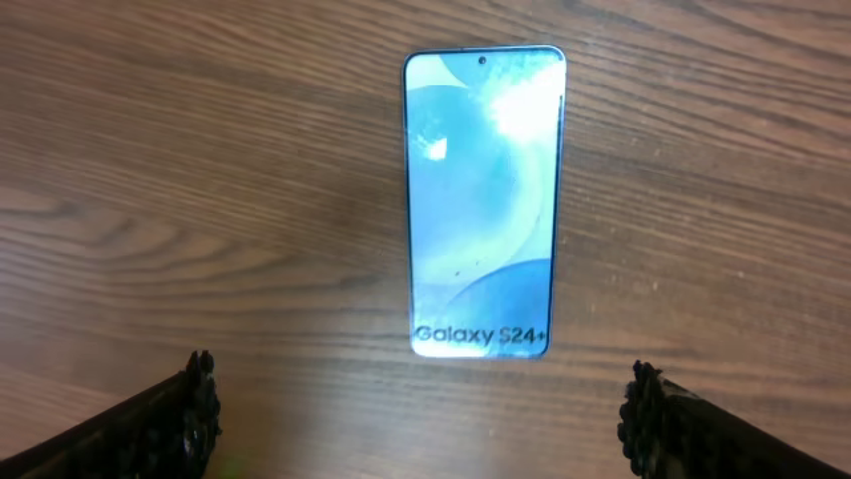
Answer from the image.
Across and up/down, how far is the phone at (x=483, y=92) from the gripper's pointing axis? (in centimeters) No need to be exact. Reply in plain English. Aligning the claw with the phone at (x=483, y=92) in the tool frame takes 3 centimeters to the right and 5 centimeters up.
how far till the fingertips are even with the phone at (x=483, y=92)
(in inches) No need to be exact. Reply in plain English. The axial distance from the jaws to the phone at (x=483, y=92) is 5 inches.
